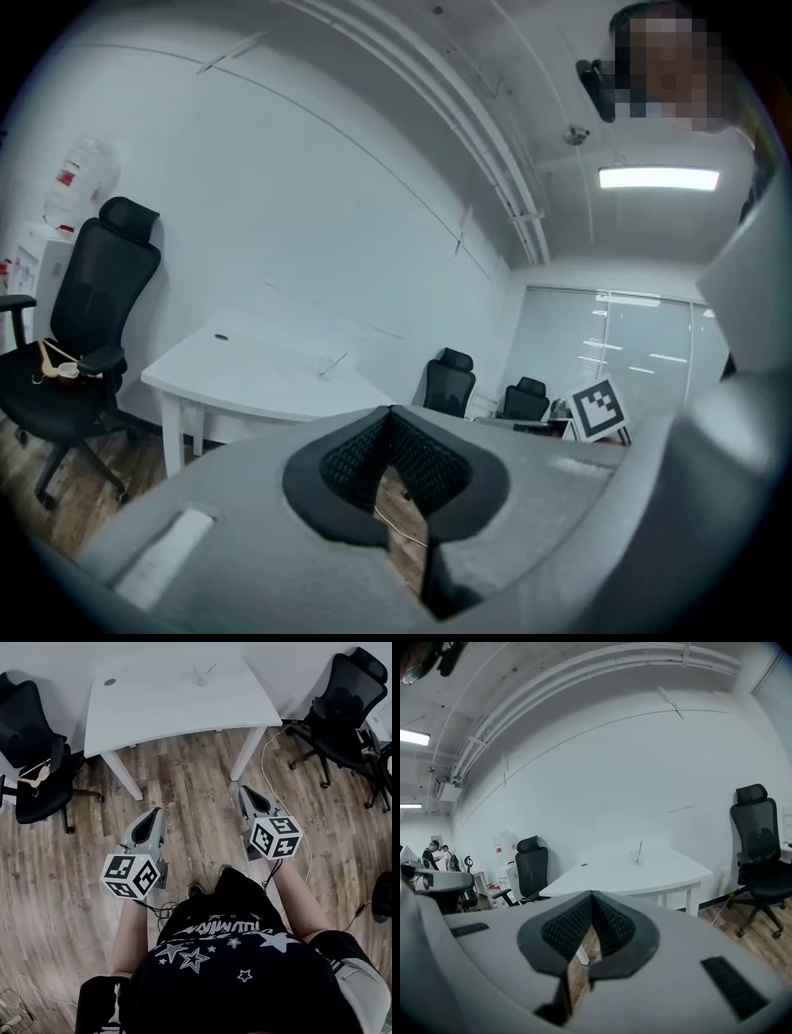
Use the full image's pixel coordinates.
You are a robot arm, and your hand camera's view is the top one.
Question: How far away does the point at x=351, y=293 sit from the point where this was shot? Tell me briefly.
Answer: The depth of the point at x=351, y=293 is 3.8 ft.

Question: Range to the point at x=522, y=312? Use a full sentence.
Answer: The range from the camera to the point at x=522, y=312 is 7.5 ft.

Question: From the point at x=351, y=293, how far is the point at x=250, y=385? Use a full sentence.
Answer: The point at x=351, y=293 and the point at x=250, y=385 are 2.6 ft apart.

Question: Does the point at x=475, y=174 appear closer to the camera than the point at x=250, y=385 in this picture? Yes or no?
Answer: No

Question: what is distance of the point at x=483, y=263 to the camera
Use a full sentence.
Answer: By my estimate, the point at x=483, y=263 is 6.9 ft from the camera.

